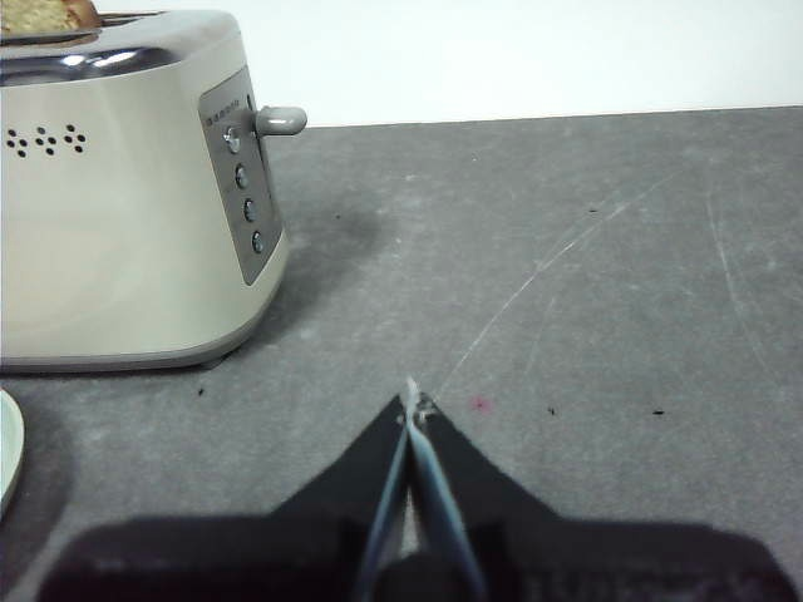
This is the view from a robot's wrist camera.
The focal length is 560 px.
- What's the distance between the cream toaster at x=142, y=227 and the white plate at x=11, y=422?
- 118 mm
